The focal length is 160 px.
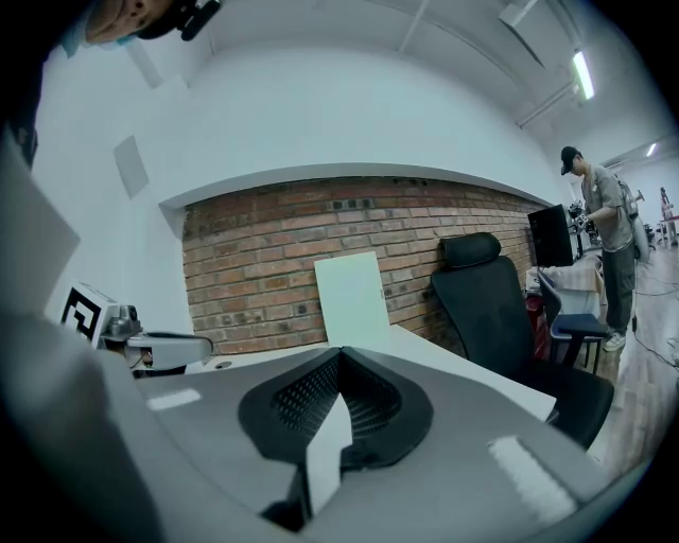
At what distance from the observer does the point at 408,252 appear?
714mm

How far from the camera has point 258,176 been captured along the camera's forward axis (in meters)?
0.506

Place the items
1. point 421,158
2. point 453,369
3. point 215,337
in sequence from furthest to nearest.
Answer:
1. point 421,158
2. point 215,337
3. point 453,369

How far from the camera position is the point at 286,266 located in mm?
618

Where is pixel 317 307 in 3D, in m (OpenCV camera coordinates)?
(-0.099, 0.154, 0.624)

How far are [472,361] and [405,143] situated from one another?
0.970 meters

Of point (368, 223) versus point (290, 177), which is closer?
point (290, 177)

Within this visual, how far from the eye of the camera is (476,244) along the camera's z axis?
63.0cm

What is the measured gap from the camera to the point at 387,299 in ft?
2.216

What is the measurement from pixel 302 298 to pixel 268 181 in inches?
19.17

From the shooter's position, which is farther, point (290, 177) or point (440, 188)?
point (440, 188)

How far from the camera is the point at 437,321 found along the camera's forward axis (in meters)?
0.711

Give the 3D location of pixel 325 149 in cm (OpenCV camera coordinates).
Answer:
(-6.7, -45.9, 52.9)

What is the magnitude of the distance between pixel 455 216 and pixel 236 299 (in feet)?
3.893

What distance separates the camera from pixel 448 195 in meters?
0.797

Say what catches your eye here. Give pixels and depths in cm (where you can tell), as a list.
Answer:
- black office chair (499, 309)
- person (605, 245)
- board (352, 300): 58.2 cm

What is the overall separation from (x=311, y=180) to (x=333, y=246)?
323mm

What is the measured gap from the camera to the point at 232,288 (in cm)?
57.1
